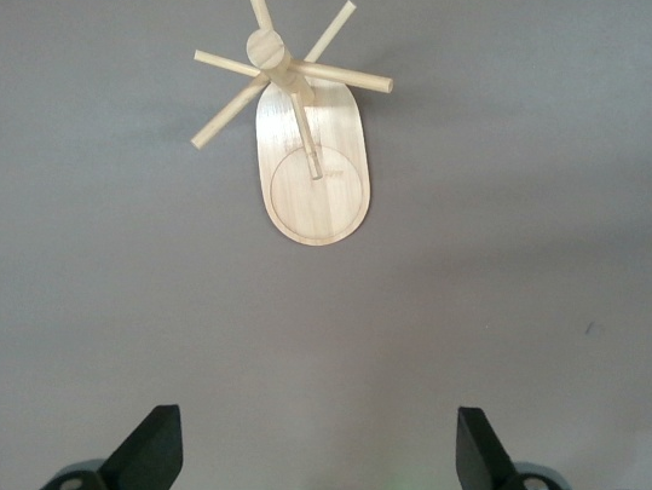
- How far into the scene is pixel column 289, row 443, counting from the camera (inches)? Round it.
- It's about 27 in away.
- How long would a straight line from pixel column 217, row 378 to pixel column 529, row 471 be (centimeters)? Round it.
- roughly 49 cm
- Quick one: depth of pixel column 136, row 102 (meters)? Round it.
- Around 0.60 m.
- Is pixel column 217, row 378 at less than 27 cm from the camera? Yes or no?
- No
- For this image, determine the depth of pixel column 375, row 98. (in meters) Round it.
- It's 0.59 m away.
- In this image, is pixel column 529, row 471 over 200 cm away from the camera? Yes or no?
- No
